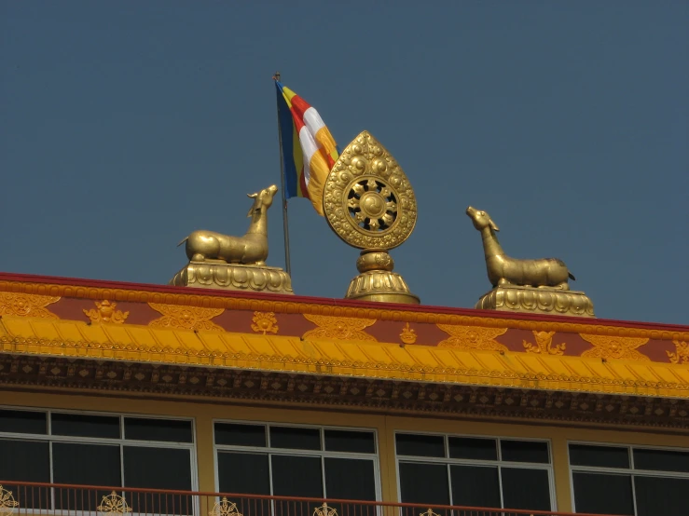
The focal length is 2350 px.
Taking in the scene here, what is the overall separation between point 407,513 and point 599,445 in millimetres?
3409

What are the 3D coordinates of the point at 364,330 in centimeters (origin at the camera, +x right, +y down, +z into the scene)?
(28, 104, 3372)

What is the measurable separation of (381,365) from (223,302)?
2.46 m

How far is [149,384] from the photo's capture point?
31672 mm

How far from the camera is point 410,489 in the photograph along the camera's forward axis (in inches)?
1288

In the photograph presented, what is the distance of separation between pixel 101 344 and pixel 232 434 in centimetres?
233

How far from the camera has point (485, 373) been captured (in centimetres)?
3306

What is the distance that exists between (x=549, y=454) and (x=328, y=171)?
22.7 feet

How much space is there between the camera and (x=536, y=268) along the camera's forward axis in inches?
1414

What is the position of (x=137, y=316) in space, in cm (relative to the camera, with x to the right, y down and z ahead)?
(-286, 81, 3250)

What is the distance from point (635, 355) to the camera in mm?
35031

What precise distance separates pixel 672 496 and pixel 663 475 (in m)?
0.34

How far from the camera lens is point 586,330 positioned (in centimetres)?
3506

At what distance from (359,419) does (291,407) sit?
104 cm

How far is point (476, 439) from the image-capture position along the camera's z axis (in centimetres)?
3334

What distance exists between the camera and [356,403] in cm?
3272

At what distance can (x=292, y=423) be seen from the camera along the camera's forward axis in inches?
1276

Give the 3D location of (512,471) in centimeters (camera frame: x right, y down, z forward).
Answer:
(238, 304, 3338)
